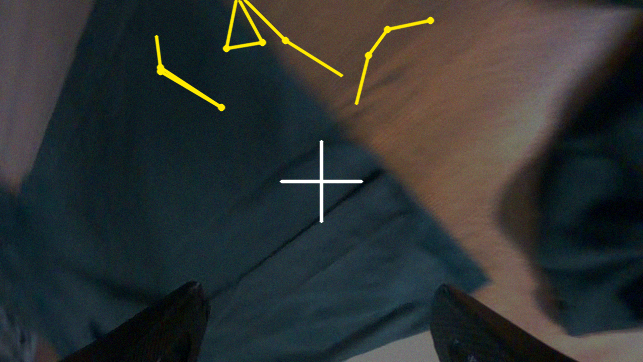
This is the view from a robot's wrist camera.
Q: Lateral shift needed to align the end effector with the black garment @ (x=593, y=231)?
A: right: 0.161 m
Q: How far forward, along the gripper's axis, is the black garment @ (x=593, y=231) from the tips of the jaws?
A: approximately 0.089 m
